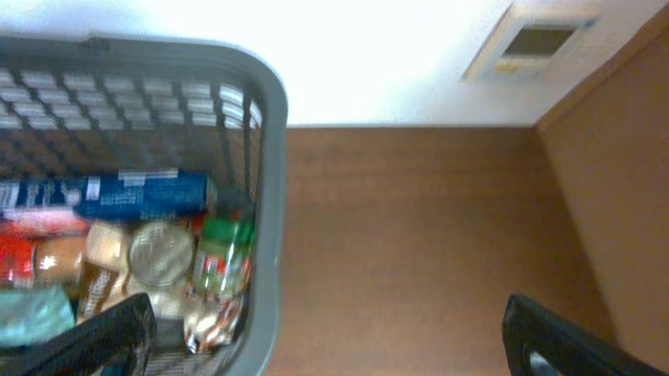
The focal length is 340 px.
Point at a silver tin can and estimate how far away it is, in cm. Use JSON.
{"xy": [163, 245], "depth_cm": 40.4}
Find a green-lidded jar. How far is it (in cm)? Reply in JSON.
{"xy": [222, 272], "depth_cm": 39.6}
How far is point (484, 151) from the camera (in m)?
0.643
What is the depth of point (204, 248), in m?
0.403
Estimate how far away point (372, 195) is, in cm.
57.6
